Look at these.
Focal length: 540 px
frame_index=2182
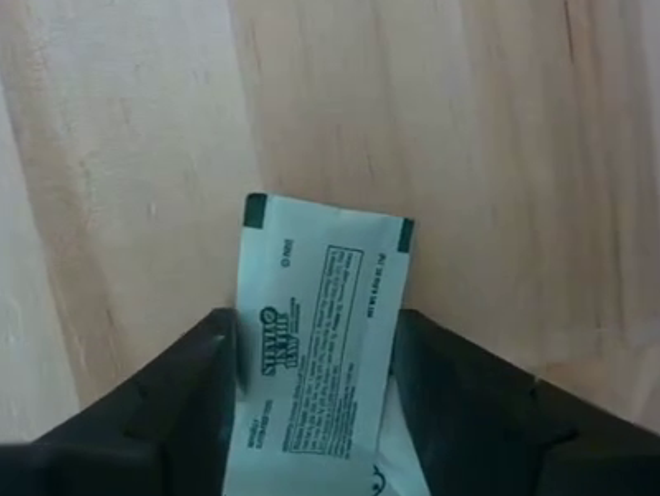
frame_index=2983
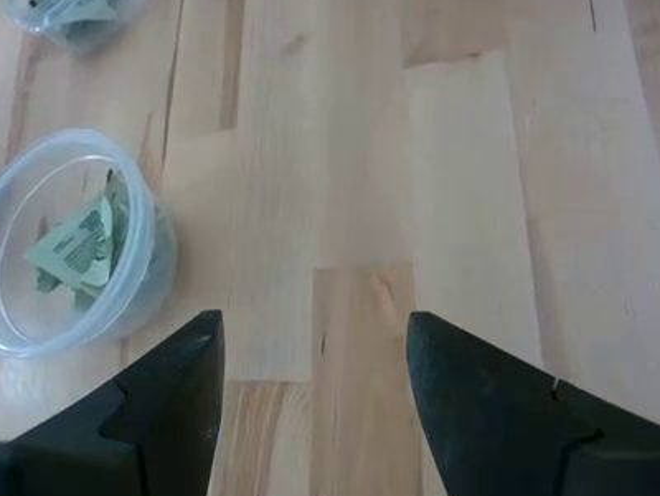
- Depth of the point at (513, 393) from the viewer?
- Roughly 7.4 cm
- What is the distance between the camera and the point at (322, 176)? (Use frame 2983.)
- Roughly 24.9 cm
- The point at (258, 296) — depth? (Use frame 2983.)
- Roughly 24.1 cm
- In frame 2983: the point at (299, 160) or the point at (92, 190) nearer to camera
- The point at (299, 160)
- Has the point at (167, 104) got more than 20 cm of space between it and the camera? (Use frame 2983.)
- Yes
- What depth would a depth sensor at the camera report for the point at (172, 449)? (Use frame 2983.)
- Roughly 6.8 cm
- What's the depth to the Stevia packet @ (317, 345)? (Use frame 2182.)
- Roughly 9.5 cm
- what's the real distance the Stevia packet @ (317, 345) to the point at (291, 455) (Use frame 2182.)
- Roughly 2.2 cm
